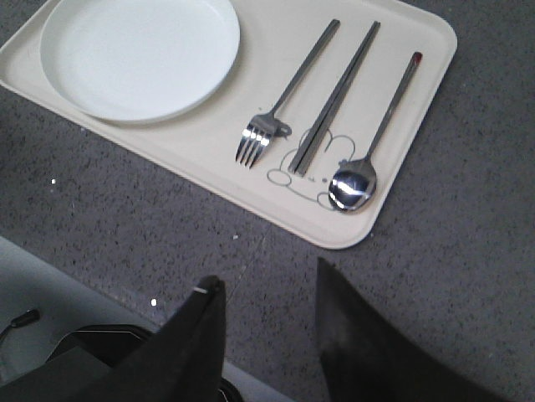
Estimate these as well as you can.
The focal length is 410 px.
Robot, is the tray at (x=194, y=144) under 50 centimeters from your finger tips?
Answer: Yes
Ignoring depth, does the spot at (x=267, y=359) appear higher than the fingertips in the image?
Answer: No
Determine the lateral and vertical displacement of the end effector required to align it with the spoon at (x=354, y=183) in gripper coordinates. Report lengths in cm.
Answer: 6.8 centimeters right / 4.1 centimeters down
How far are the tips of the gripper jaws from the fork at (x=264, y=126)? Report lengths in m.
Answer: 0.264 meters
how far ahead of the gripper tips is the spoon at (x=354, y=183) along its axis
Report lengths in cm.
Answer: 21.9 centimeters
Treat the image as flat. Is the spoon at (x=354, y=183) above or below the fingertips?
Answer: Above
